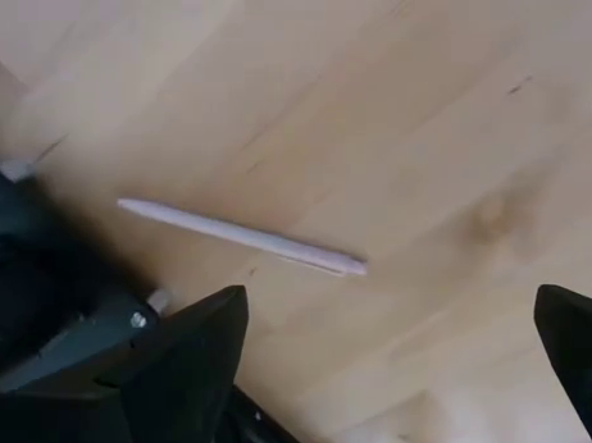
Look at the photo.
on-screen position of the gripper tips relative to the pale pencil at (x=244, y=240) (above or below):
below
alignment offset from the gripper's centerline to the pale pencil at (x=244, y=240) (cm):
7.1 left and 2.8 down
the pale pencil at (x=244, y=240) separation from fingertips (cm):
14.6
